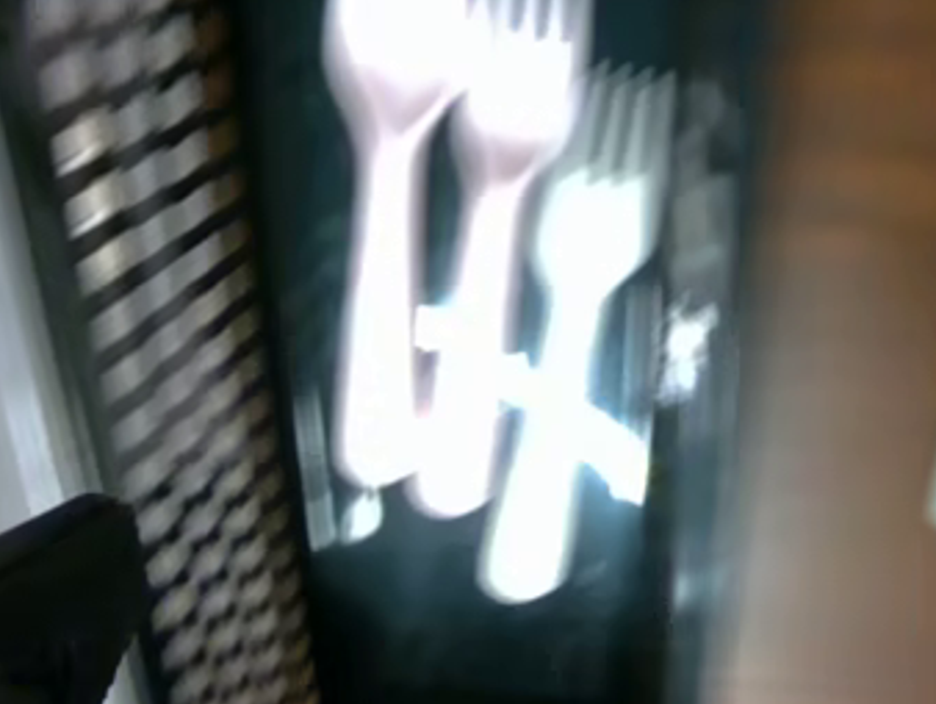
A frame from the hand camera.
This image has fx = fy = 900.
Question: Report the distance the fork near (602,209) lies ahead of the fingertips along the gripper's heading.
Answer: 0.138 meters.

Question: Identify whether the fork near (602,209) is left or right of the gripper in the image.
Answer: Right.

